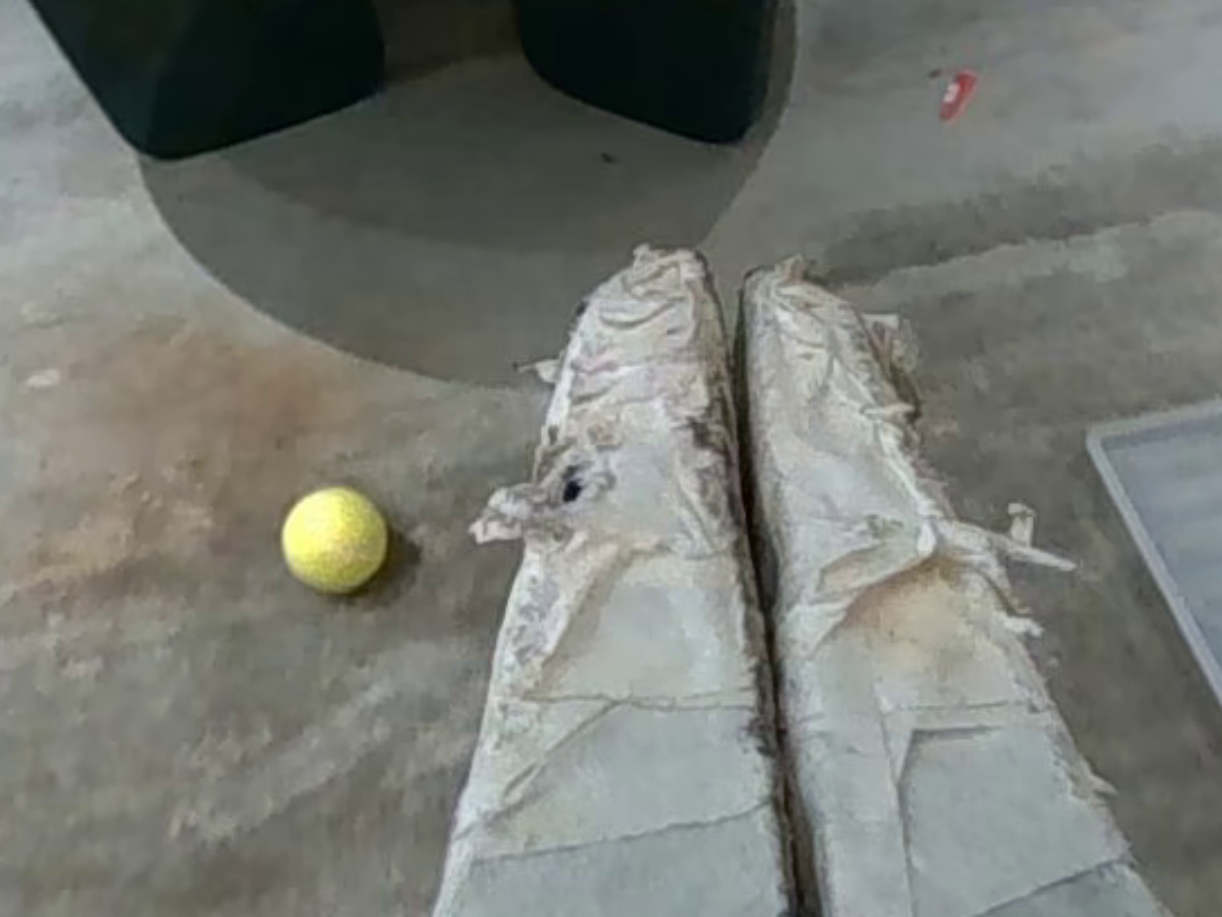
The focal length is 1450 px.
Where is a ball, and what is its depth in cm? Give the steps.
Location: (338, 540)
Edges: (291, 506), (381, 576)
Apparent span = sqrt((381 - 291)^2 + (576 - 506)^2) = 114 px
Real span: about 7.3 cm
Depth = focal length * real span / apparent span = 1450 * 7.3 / 114 = 92.9 cm
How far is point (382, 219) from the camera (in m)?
1.211
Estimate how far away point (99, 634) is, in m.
0.952
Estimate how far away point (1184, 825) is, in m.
0.766
